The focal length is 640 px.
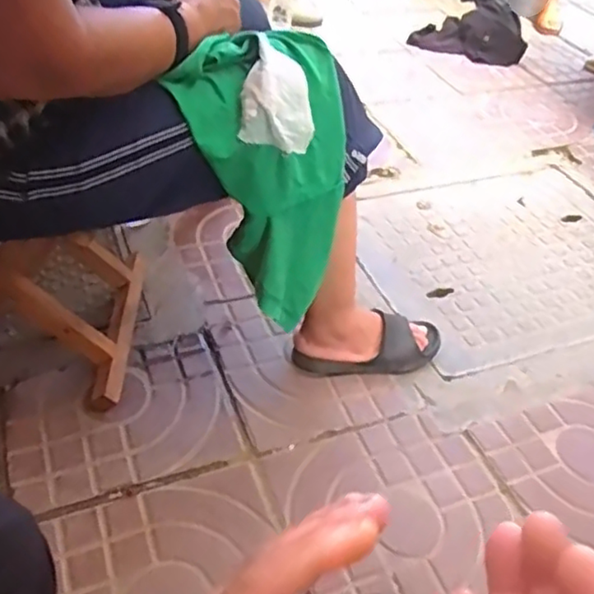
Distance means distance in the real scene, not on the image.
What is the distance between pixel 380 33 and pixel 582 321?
1.18 m

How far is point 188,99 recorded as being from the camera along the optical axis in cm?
67.5

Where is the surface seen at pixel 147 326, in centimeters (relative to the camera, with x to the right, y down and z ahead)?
(-23.9, 4.7, 101.6)

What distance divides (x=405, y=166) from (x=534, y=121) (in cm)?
42.0

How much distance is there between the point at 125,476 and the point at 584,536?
60.6cm

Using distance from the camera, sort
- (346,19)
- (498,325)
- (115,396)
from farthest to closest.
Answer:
(346,19) → (498,325) → (115,396)

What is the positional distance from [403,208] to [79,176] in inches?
32.83

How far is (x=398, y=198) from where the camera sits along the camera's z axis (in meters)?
1.36

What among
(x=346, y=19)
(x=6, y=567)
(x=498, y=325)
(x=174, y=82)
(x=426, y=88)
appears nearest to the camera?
(x=6, y=567)

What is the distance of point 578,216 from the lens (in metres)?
1.36

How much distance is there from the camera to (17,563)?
0.35 m

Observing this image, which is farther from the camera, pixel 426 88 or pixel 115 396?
pixel 426 88

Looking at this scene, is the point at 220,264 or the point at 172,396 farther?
the point at 220,264

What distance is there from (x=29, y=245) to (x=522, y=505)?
0.75 metres

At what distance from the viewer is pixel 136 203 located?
0.70 metres

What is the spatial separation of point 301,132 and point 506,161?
3.119 feet

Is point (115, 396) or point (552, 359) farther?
point (552, 359)

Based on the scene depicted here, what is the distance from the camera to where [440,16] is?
2077mm

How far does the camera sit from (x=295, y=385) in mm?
977

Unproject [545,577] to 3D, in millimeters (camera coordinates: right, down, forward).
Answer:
(84, 94, 215)

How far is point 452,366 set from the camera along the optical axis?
1039mm

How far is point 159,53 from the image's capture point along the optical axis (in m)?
0.63

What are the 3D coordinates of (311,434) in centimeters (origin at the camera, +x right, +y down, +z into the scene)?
(2.1, 19.7, 90.9)
